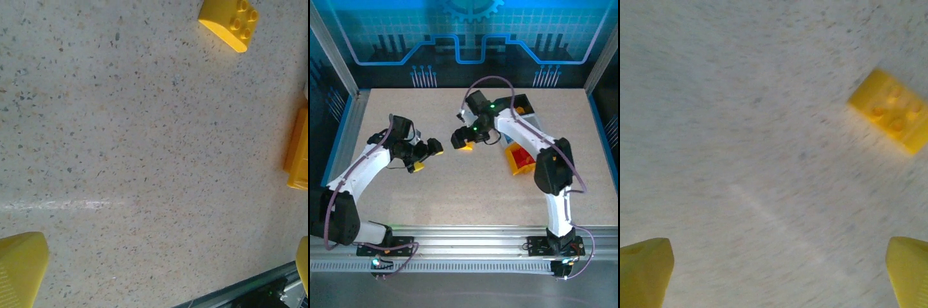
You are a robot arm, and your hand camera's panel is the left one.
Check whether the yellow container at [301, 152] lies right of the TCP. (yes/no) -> yes
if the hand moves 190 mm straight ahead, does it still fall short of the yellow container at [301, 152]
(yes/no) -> yes
